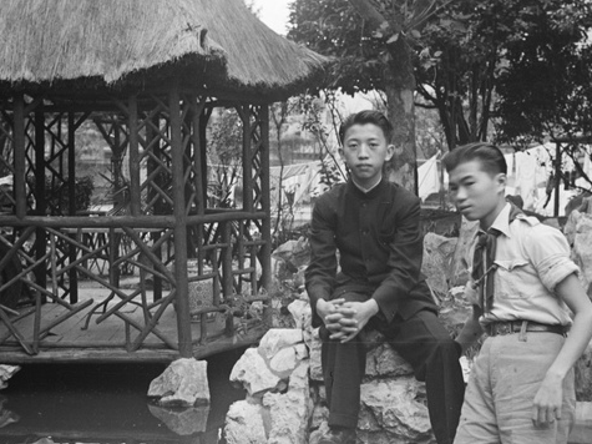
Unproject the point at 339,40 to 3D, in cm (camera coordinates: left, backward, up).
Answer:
(-72, -1390, 299)

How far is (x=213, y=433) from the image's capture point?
22.6 ft

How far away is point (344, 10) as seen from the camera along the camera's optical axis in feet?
43.8

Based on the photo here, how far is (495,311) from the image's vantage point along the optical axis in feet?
10.8

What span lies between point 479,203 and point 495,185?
10 cm

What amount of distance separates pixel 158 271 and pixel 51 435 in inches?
82.7

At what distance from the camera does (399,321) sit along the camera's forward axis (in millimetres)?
4145

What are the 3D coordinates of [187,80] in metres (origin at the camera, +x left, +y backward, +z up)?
(1.03, -7.96, 1.34)

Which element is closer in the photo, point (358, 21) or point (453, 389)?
point (453, 389)

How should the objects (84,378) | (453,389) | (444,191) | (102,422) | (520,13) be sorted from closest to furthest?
(453,389)
(102,422)
(84,378)
(520,13)
(444,191)

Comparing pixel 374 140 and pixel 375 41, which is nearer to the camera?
pixel 374 140

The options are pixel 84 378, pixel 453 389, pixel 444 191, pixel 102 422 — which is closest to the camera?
pixel 453 389

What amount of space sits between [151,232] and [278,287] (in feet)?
10.5

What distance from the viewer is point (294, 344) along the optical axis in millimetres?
4872

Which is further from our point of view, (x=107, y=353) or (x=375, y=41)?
(x=375, y=41)

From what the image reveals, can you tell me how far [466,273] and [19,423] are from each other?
5.31 m

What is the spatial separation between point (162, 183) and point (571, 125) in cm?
780

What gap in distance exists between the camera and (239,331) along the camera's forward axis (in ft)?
29.1

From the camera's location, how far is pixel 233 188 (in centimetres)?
1670

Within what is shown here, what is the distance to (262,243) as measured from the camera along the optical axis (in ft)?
31.7

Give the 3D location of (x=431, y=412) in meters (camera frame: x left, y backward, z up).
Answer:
(-0.63, -3.93, -0.88)

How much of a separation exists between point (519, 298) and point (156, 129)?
5.37 meters

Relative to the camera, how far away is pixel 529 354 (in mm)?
3141
